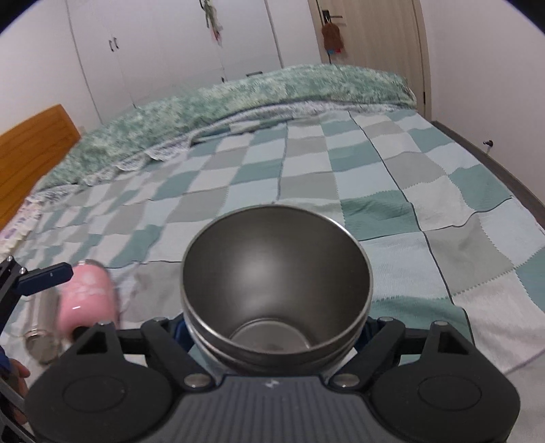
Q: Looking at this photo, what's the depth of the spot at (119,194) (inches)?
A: 24.8 in
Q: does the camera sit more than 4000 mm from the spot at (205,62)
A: No
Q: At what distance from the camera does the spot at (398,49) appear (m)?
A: 1.371 m
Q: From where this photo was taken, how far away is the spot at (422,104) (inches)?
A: 65.3 in
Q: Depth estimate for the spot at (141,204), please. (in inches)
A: 20.7 in
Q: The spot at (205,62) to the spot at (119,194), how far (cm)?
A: 154.6 cm
